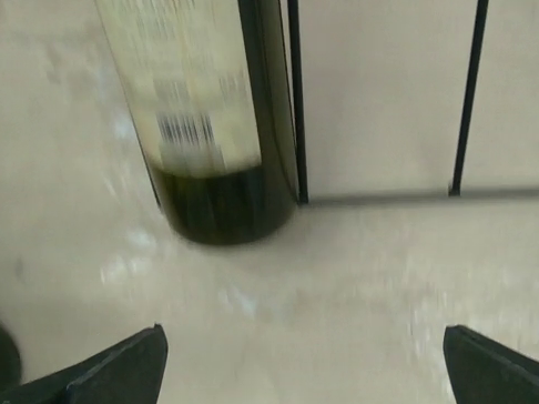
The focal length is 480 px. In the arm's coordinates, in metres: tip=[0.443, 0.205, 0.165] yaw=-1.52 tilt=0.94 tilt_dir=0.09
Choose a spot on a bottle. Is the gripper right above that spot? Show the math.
Bottle: at (187, 2)
Going straight down, the gripper lands at: (320, 327)
Error right in the picture ≈ -0.040 m
Error up in the picture ≈ 0.114 m
Picture right, in the arm's axes = (cos(yaw), sin(yaw)) = (cos(-1.52), sin(-1.52)) = (0.051, -0.999)
Picture up, in the arm's axes = (-sin(yaw), cos(yaw)) = (0.999, 0.051)
Move = error right × picture right + error up × picture up = -0.040 × (0.051, -0.999) + 0.114 × (0.999, 0.051) = (0.112, 0.046) m
Target = tip + move = (0.443, 0.205) + (0.112, 0.046) = (0.555, 0.251) m
Length of the move = √(0.112² + 0.046²) = 0.121 m
Lined up (within 0.02 m)? 0.121 ≥ 0.02, so no
